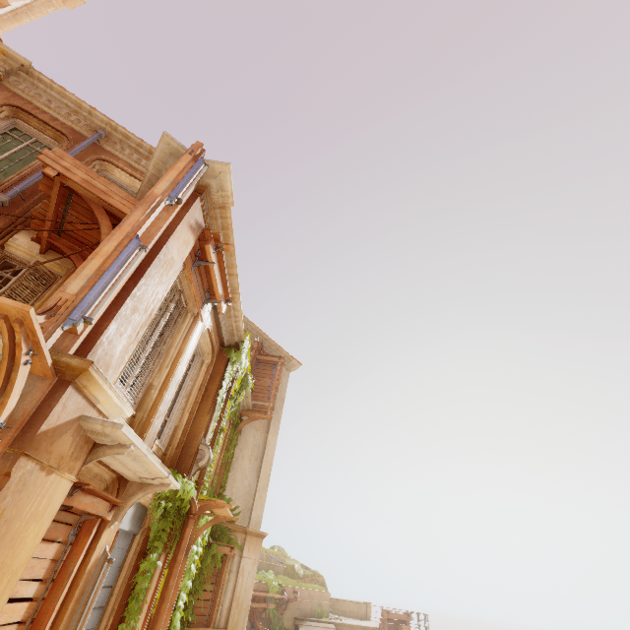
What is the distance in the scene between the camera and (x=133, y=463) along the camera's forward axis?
14.9ft

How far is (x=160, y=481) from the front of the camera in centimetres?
541

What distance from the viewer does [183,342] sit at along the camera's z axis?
7.12 metres

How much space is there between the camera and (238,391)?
12.0 meters

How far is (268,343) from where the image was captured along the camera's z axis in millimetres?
17094

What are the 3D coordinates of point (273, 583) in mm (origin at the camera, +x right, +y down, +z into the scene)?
(-2461, 15781, 18531)

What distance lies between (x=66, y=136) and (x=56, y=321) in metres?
9.10

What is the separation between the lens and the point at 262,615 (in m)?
17.3

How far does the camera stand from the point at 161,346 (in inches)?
264

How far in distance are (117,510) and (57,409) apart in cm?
304

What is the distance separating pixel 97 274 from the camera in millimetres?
3418

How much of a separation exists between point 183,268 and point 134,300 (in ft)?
6.70

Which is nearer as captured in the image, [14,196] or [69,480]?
[69,480]

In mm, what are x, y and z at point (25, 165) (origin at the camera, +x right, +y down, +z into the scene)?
(-7571, -3895, 8227)

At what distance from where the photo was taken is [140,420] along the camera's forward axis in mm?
5848

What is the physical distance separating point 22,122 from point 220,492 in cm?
1333

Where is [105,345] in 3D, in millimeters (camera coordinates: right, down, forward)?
(-2616, 375, 3939)

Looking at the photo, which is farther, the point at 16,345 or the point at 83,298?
the point at 83,298

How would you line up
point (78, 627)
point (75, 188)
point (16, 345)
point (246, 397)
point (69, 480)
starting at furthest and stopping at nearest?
point (246, 397) > point (75, 188) > point (78, 627) > point (69, 480) > point (16, 345)

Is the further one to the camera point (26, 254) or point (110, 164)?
point (110, 164)

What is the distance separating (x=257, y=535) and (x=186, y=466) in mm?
7430

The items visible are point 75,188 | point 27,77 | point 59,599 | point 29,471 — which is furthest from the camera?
point 27,77

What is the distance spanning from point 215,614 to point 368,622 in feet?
65.4
